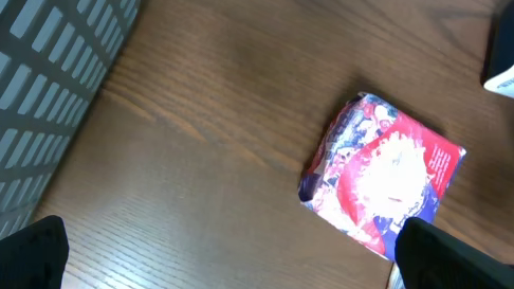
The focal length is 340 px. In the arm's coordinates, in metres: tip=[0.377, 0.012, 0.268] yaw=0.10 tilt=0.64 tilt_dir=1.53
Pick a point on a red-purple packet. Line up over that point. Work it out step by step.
Red-purple packet: pixel (380, 173)
Going straight down, the gripper lands at: (202, 192)
Offset right in the picture ~ 0.164 m
Offset up in the picture ~ 0.021 m
Picture right, in the arm's axes = (cos(yaw), sin(yaw)) = (cos(0.10), sin(0.10)) = (0.995, 0.100)
Picture up, in the arm's axes = (-sin(yaw), cos(yaw)) = (-0.100, 0.995)
Move = offset right * picture right + offset up * picture up = 0.164 * (0.995, 0.100) + 0.021 * (-0.100, 0.995) = (0.161, 0.037) m
Goal = tip + move = (0.377, 0.012) + (0.161, 0.037) = (0.538, 0.049) m
Length of the move = sqrt(0.161**2 + 0.037**2) = 0.165 m
Lined up before moving (within 0.02 m)? 0.165 >= 0.02, so no
